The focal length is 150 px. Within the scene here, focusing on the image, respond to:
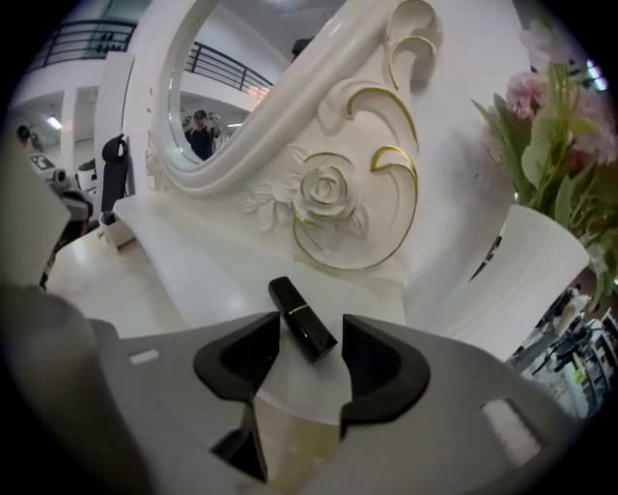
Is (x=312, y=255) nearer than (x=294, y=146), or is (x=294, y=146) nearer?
(x=294, y=146)

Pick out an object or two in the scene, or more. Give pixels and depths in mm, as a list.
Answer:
- black lipstick (301,314): 115 mm

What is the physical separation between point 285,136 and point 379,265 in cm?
16.2

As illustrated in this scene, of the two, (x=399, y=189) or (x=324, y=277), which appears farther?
(x=324, y=277)

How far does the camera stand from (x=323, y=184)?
4.84 inches

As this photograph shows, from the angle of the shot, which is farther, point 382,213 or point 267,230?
point 267,230

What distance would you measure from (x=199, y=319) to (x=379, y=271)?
185 mm

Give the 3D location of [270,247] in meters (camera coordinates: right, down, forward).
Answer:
(-0.055, 0.004, 0.192)

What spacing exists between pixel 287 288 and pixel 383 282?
0.339ft

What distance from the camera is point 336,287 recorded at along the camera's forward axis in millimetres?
150

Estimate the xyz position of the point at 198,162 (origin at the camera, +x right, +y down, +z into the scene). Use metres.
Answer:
(-0.206, -0.148, 0.204)

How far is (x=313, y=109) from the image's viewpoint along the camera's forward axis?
0.10 m

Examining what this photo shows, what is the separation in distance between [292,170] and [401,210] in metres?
0.11

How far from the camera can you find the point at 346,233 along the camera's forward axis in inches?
5.65

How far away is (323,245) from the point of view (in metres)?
0.16

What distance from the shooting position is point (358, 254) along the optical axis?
0.482ft

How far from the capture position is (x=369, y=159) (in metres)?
0.11

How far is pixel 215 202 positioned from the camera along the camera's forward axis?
0.20 metres
